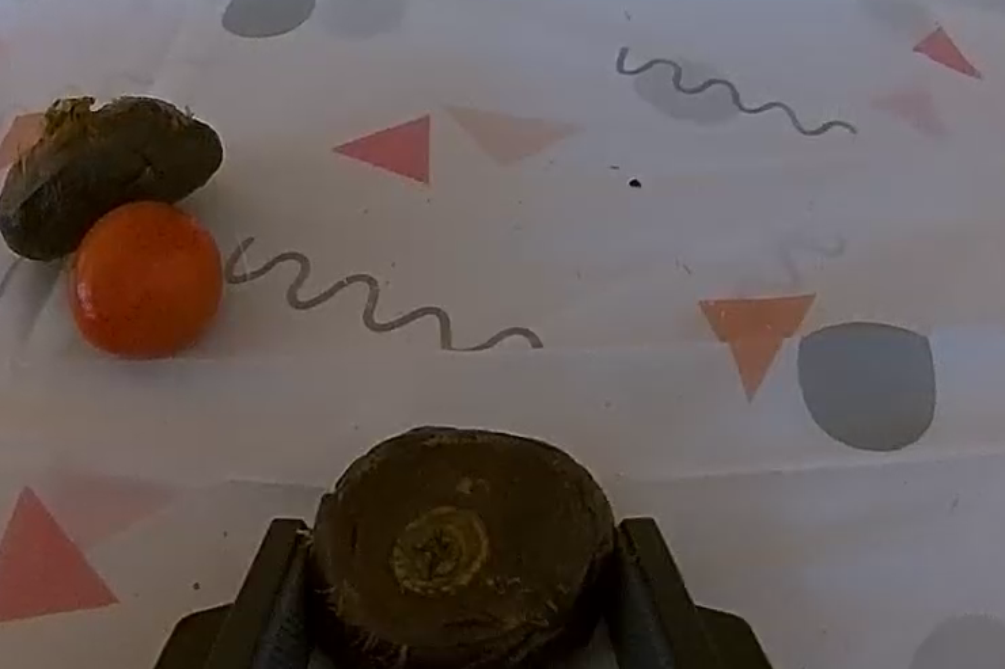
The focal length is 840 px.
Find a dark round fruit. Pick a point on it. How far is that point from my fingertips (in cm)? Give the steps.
Where the fingertips would meet: at (466, 546), depth ≈ 12.9 cm
Dark round fruit: at (459, 550), depth ≈ 10.5 cm
Ahead = object depth − fingertip depth = 10.5 − 12.9 = -2.4 cm
Right of the fingertips ≈ -0.1 cm
Down from the fingertips ≈ -0.6 cm
Straight-line distance = √(ahead² + right² + down²) = √((-2.4)² + (-0.1)² + (-0.6)²) = 2.5 cm
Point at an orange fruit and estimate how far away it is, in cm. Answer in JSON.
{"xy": [141, 269], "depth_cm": 14.3}
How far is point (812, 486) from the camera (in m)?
0.132
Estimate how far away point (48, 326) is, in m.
0.157
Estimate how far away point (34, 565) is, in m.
0.121
